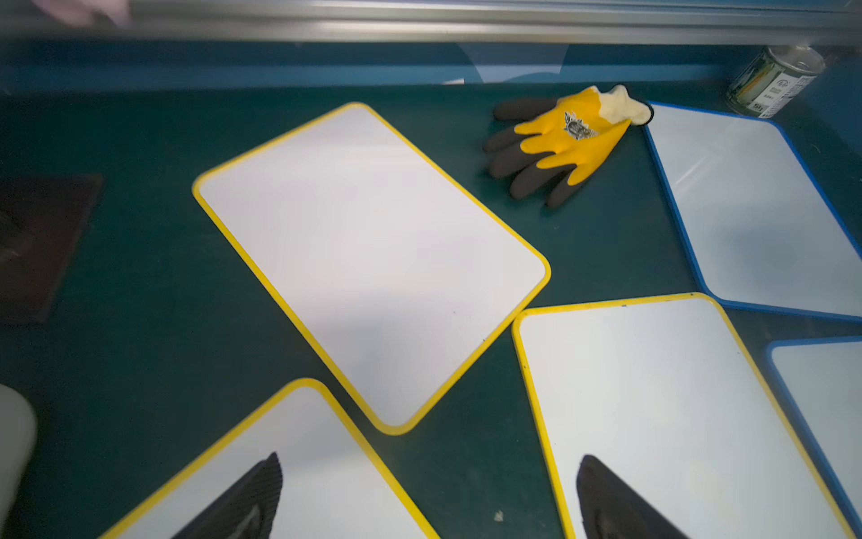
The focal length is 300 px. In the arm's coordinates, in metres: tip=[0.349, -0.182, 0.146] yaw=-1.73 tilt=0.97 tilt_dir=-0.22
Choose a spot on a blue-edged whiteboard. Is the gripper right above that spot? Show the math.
Blue-edged whiteboard: pixel (773, 251)
Where the gripper would land: (410, 460)
Error right in the image ≈ 0.381 m
Error up in the image ≈ 0.182 m
Image right, in the arm's axes = (cos(yaw), sin(yaw)) = (cos(-1.73), sin(-1.73)) = (-0.159, -0.987)
Image up, in the arm's axes = (-sin(yaw), cos(yaw)) = (0.987, -0.159)
Move = error right × image right + error up × image up = 0.381 × (-0.159, -0.987) + 0.182 × (0.987, -0.159) = (0.119, -0.405) m
Goal = tip + move = (0.349, -0.182) + (0.119, -0.405) = (0.468, -0.587) m
Distance to move = √(0.119² + (-0.405)²) = 0.422 m
Lined up (within 0.02 m)? 0.422 ≥ 0.02, so no
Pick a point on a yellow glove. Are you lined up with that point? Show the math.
Yellow glove: pixel (570, 139)
Where the gripper would land: (410, 460)
Error right in the image ≈ 0.167 m
Error up in the image ≈ 0.288 m
Image right, in the arm's axes = (cos(yaw), sin(yaw)) = (cos(-1.73), sin(-1.73)) = (-0.159, -0.987)
Image up, in the arm's axes = (-sin(yaw), cos(yaw)) = (0.987, -0.159)
Move = error right × image right + error up × image up = 0.167 × (-0.159, -0.987) + 0.288 × (0.987, -0.159) = (0.258, -0.211) m
Goal = tip + move = (0.349, -0.182) + (0.258, -0.211) = (0.607, -0.393) m
Distance to move = √(0.258² + (-0.211)²) = 0.333 m
Lined up (within 0.02 m)? 0.333 ≥ 0.02, so no
